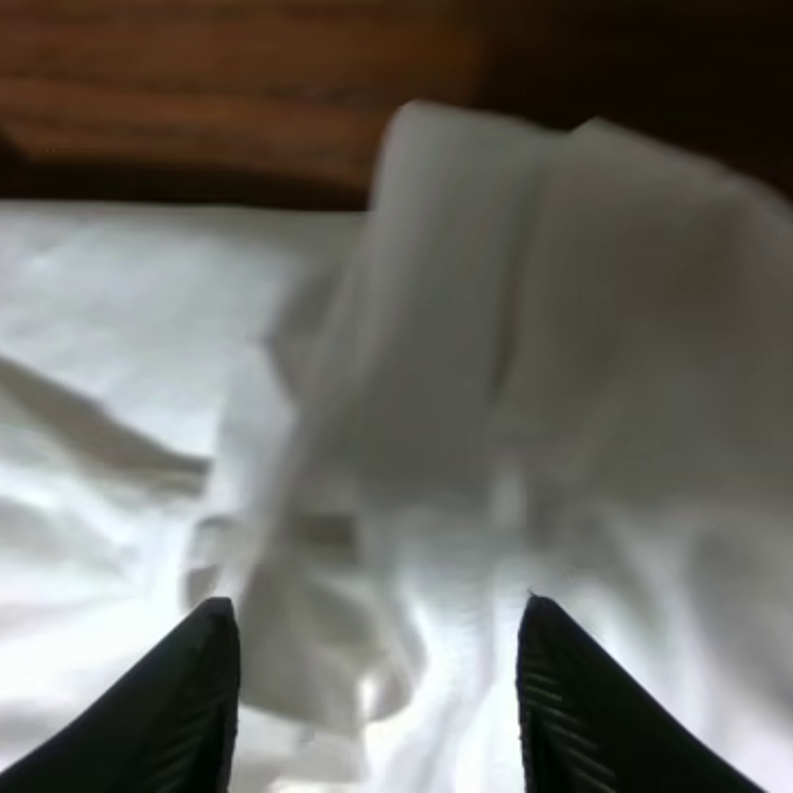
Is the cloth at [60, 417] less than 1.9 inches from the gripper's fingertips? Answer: No.
